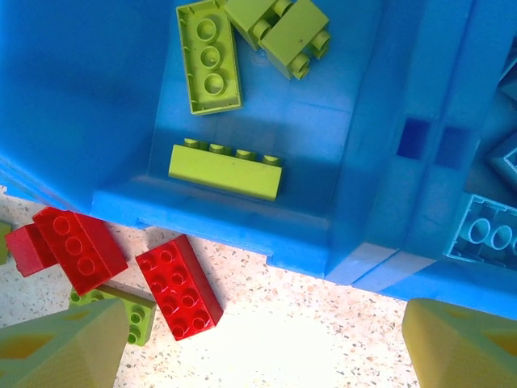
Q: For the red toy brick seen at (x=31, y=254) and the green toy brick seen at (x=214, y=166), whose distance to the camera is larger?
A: The red toy brick
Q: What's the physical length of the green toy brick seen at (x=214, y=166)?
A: 63mm
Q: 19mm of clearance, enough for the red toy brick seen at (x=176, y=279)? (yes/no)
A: No
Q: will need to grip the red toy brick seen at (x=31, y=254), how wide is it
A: 23mm
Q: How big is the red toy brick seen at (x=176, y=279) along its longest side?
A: 62mm
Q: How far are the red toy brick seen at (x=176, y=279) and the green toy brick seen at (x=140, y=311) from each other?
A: 46mm
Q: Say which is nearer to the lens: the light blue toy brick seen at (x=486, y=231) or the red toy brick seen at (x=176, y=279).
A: The light blue toy brick
